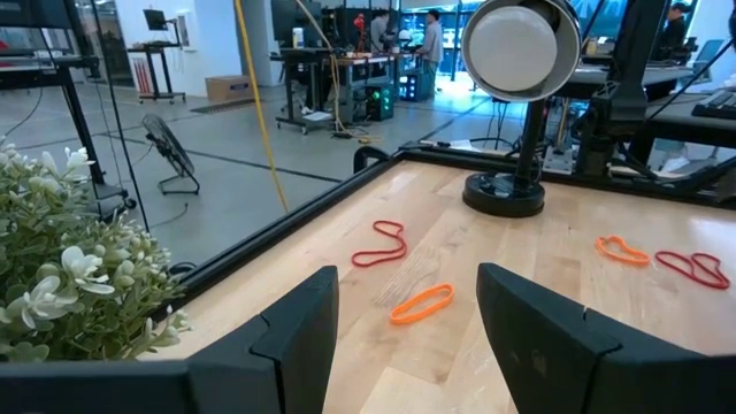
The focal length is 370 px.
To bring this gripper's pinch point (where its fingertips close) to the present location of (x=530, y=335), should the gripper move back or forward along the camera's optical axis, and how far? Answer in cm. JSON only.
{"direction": "back", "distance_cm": 3.3}

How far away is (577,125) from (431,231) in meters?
0.38

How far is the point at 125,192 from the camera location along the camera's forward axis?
2709 mm

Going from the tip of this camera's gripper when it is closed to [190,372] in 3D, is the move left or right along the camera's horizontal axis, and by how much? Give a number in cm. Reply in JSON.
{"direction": "left", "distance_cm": 2.7}

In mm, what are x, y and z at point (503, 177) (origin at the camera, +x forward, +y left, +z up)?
(625, -222, 57)

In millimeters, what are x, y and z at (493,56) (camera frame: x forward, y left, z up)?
(410, -136, 171)

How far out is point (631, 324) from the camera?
0.34 metres

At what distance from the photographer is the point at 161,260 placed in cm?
20.2

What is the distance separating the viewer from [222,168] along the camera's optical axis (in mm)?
3573

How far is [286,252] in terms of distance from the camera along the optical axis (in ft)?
1.49

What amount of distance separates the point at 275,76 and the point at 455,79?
9.173ft

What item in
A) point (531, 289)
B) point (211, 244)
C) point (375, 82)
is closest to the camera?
point (531, 289)

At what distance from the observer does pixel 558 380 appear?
0.223ft

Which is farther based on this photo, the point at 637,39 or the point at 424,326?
the point at 637,39

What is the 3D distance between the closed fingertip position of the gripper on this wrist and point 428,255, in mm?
349

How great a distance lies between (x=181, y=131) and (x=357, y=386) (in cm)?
529.9

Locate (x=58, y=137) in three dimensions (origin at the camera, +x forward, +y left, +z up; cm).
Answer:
(376.5, 320.1, 75.7)

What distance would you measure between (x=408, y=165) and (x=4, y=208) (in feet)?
2.22

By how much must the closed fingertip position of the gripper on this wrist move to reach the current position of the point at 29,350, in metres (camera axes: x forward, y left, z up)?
(0.011, 0.121, -0.026)

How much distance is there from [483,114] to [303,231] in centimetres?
514.2

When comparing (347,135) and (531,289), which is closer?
(531,289)

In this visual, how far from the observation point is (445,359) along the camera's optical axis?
0.989 feet

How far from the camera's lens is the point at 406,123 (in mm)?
4960

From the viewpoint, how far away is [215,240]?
2298mm

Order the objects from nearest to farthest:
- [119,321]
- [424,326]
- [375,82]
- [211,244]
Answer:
[119,321], [424,326], [211,244], [375,82]

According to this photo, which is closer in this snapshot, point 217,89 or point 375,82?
point 375,82

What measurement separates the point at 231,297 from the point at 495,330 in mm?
332
